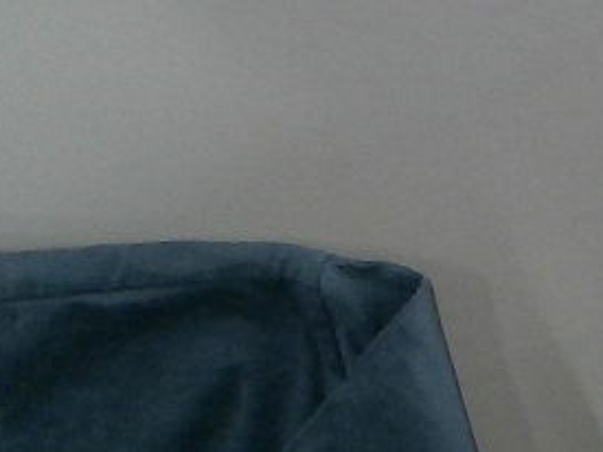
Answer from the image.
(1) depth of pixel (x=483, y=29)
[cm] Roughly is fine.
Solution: Roughly 27 cm from the viewpoint.
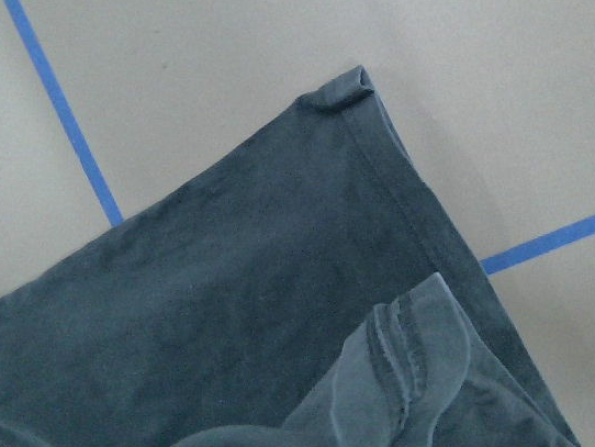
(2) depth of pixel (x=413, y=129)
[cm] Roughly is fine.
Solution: Roughly 28 cm from the viewpoint.
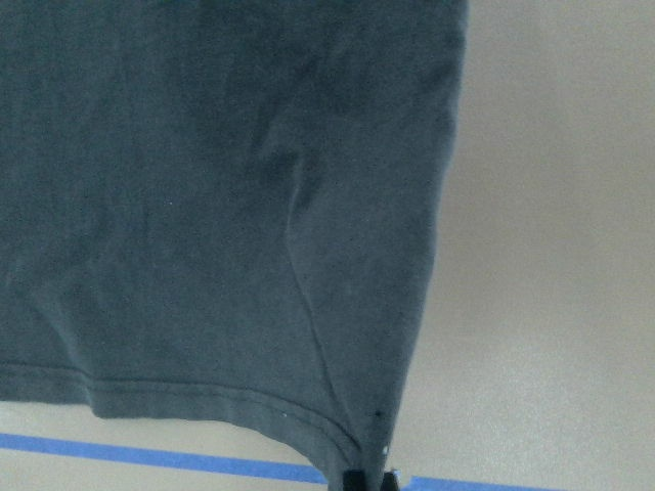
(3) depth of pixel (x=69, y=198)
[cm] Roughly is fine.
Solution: Roughly 24 cm from the viewpoint.
